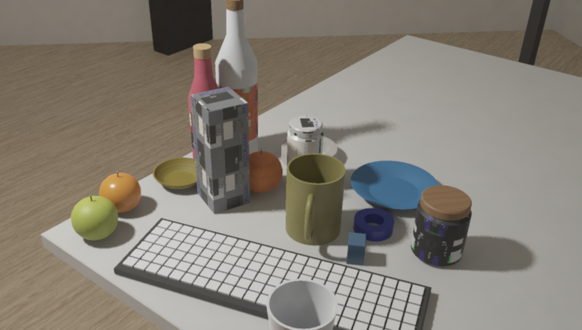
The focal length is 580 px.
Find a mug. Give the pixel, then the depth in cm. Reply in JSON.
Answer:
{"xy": [314, 199], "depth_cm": 85.7}

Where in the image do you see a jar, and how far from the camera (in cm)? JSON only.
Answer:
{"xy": [441, 225], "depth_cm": 82.3}

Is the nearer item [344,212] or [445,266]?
[445,266]

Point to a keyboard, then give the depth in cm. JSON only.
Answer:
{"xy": [263, 268], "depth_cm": 83.1}

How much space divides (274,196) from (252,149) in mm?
140

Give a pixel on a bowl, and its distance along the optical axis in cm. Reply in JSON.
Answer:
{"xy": [176, 172], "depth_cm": 106.5}

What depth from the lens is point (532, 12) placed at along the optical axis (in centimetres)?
179.1

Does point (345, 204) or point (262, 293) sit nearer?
point (262, 293)

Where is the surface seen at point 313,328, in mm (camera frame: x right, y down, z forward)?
(24, 176, 622)

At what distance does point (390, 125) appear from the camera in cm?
125.3

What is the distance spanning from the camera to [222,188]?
949 mm

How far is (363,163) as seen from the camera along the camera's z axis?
111.7 cm

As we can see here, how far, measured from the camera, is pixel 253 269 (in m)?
0.828

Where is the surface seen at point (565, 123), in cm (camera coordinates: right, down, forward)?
(60.7, -9.2, 128.0)

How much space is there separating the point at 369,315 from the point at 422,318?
2.74 inches

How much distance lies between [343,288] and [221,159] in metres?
0.283

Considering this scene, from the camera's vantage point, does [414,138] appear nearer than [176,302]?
No

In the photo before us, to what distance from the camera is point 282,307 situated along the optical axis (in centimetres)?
69.1

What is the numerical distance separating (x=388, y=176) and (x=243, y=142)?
299 millimetres

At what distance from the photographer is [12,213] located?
2217 mm

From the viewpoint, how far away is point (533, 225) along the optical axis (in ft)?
3.147
